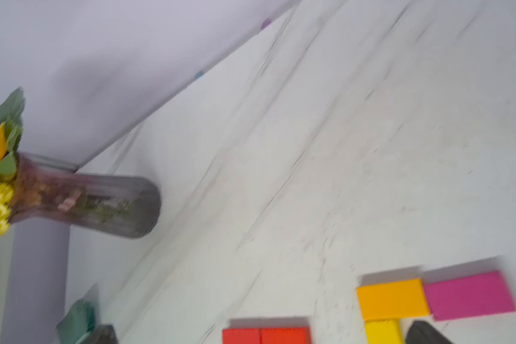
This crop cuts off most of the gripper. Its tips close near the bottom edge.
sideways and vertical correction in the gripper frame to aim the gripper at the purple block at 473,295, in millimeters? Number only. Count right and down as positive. 175, 111
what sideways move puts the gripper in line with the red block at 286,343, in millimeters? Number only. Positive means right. 29
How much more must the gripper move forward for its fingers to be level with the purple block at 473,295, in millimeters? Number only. 118
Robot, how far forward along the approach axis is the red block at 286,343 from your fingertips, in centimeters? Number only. 15.7
